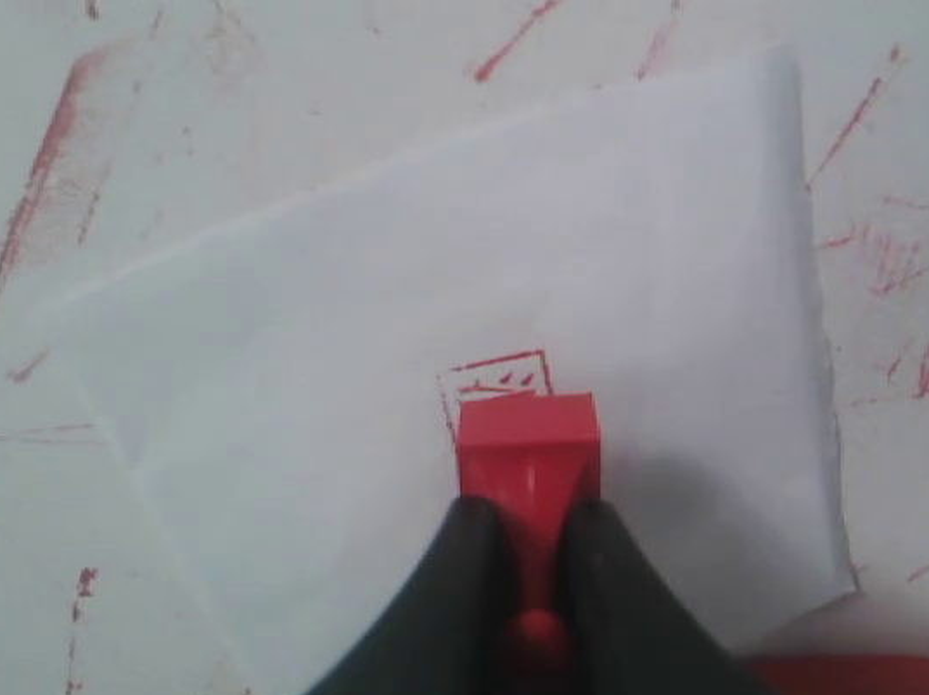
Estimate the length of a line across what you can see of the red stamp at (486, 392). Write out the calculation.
Real size: about 2.0 cm
Edges: (443, 407), (548, 372)
Size in the image = sqrt((548 - 443)^2 + (407 - 372)^2) = 111 px
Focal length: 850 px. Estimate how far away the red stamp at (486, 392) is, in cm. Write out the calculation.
Distance = focal length * real size / size in the image = 850 * 2.0 / 111 = 15.3 cm
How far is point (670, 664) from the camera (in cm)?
7.8
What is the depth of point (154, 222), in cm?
13.8
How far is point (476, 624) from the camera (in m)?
0.091
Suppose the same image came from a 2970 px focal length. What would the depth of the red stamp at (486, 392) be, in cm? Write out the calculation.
Distance = focal length * real size / size in the image = 2970 * 2.0 / 111 = 53.5 cm
